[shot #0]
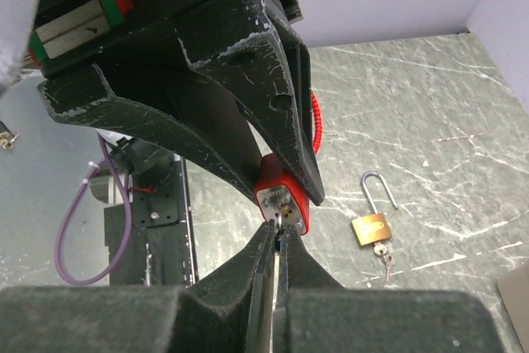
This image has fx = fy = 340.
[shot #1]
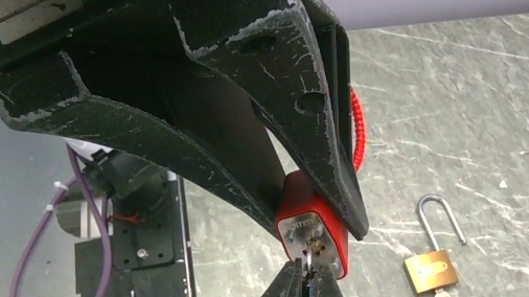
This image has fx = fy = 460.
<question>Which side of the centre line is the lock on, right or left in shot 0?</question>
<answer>right</answer>
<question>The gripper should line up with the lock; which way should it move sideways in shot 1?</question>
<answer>right</answer>
